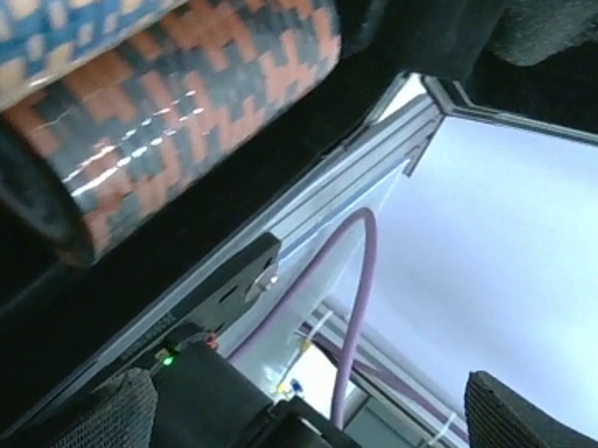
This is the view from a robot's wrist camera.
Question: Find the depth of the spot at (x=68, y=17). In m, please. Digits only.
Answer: 0.072

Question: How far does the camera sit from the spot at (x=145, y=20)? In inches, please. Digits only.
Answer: 3.4

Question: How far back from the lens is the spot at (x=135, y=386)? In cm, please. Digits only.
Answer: 13.5

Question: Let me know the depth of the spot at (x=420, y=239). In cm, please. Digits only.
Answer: 58.7

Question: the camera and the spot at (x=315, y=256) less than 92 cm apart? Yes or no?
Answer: Yes.

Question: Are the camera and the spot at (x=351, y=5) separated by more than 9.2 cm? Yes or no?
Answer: Yes.

